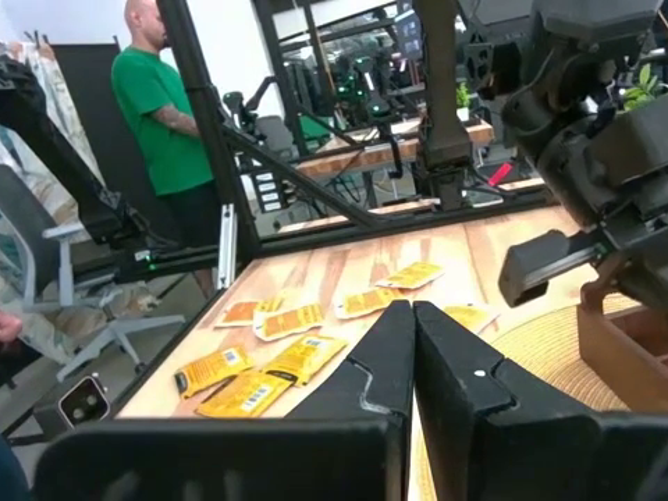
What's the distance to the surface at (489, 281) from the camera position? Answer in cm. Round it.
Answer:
52 cm
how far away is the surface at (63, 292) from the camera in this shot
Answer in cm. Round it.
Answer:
217 cm
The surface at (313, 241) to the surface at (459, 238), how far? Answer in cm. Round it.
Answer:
26 cm
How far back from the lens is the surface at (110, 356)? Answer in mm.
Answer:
2673 mm
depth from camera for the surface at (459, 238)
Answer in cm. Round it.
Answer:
67 cm
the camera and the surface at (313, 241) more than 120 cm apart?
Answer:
no
